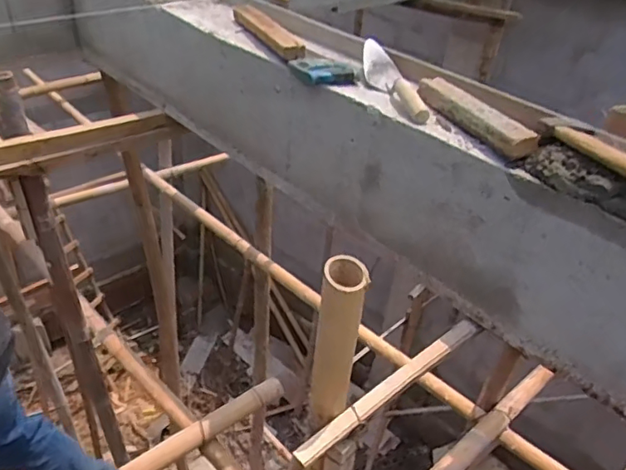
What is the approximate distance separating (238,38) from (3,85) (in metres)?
0.635

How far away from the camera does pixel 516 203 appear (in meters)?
0.965

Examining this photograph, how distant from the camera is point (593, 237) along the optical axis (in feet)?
2.913

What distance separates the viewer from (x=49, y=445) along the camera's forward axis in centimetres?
125.7

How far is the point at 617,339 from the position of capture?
90.5cm

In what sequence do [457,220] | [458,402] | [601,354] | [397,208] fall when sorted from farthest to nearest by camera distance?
1. [458,402]
2. [397,208]
3. [457,220]
4. [601,354]

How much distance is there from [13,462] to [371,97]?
108.5cm

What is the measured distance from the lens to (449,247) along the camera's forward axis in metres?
1.106

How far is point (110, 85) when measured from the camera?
2.141 meters

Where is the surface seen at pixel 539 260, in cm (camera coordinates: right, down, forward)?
(39.7, 4.4, 97.0)

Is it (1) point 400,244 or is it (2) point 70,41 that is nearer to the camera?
(1) point 400,244

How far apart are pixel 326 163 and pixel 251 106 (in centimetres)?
27.3

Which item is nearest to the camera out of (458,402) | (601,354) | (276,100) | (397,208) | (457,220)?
(601,354)

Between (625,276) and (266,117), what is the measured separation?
34.68 inches

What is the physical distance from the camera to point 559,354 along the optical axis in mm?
1004

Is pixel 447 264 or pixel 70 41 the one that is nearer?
pixel 447 264

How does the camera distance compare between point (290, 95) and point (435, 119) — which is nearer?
point (435, 119)

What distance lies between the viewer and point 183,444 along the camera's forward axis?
161.3cm

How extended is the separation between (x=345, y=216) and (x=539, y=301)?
19.40 inches

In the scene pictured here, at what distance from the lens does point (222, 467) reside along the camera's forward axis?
1.631m

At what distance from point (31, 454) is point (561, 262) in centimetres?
116.0

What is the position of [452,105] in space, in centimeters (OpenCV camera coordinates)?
(27.4, -25.3, 108.1)

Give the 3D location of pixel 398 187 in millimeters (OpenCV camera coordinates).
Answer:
(180, -100, 1156)
